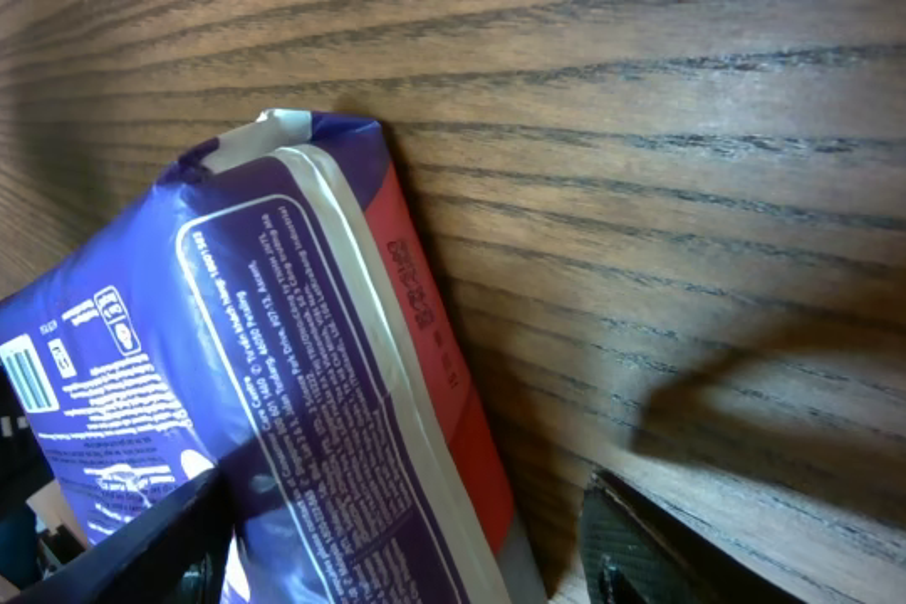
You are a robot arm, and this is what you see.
To line the gripper up with the packet @ (229, 341), it should move 2.7 centimeters to the left and 3.0 centimeters up.
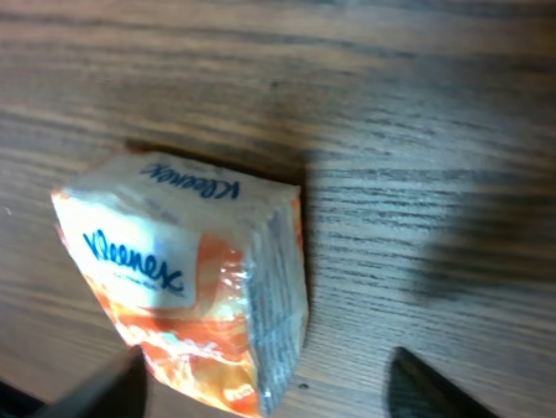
To line the gripper up with the orange-and-white Kleenex tissue pack @ (183, 228), it should move 1.5 centimeters to the left and 3.8 centimeters up.
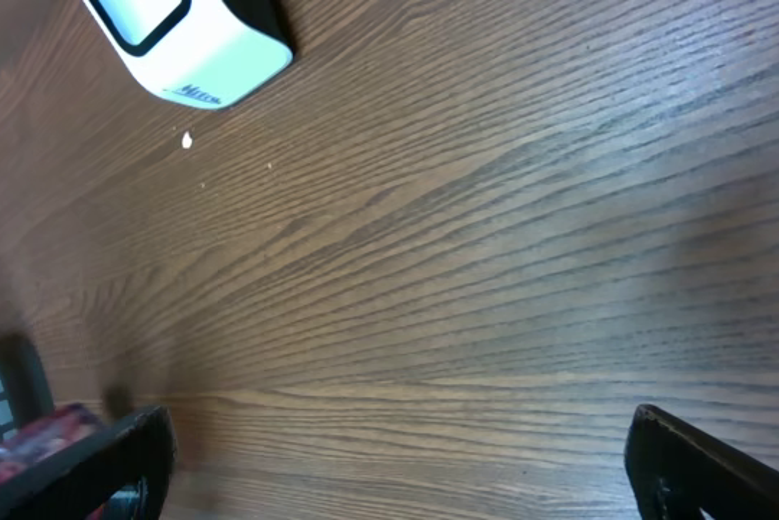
To line the gripper up with the white scanner @ (202, 49), it should move 11.1 centimeters to the left and 6.9 centimeters up.
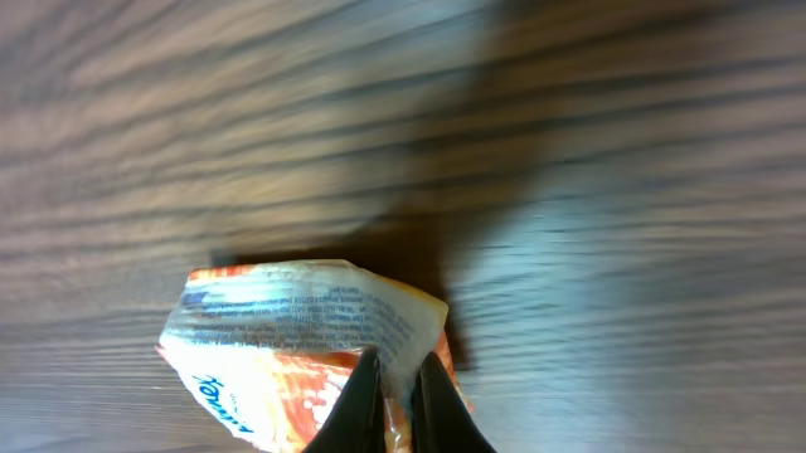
To line the gripper up with the packet @ (272, 325), it should move 3.1 centimeters to the left and 0.8 centimeters up.
